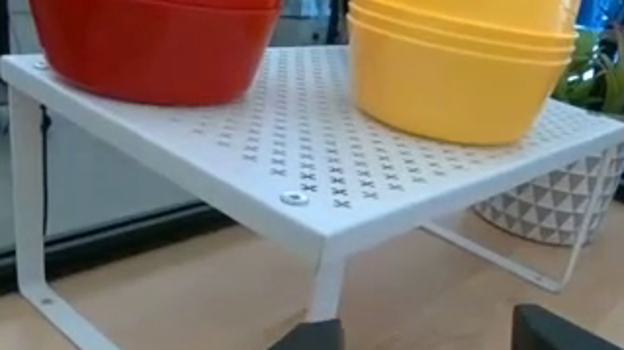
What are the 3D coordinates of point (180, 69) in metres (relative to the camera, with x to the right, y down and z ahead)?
(-0.056, -0.046, 0.285)

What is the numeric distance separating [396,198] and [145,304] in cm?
20.9

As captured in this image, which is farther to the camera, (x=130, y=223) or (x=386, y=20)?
(x=130, y=223)

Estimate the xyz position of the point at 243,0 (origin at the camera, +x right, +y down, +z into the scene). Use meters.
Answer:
(-0.029, -0.075, 0.282)

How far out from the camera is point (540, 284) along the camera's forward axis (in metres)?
0.472

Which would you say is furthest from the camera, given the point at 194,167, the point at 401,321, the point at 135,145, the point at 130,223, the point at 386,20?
the point at 130,223

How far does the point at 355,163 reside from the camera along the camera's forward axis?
10.50 inches

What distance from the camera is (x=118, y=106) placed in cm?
28.5

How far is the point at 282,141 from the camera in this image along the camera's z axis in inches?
10.90

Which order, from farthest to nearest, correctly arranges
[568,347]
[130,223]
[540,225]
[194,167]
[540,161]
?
[540,225]
[130,223]
[540,161]
[194,167]
[568,347]

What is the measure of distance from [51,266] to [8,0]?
2.631 meters

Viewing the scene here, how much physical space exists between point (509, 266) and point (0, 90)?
8.766 ft

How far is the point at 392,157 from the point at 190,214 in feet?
0.770

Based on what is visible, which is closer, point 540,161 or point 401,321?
point 540,161

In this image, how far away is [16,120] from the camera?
1.106 ft

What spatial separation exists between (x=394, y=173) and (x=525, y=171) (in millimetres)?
92

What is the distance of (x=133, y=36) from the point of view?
271 mm

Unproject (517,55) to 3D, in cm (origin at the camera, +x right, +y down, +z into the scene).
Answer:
(9.4, -5.4, 28.7)

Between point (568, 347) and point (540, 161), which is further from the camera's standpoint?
point (540, 161)

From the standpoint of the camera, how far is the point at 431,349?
0.377m

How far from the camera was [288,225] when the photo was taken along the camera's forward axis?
0.693ft

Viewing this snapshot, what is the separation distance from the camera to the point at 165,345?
350 mm

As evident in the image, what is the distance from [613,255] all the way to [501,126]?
31.2 cm
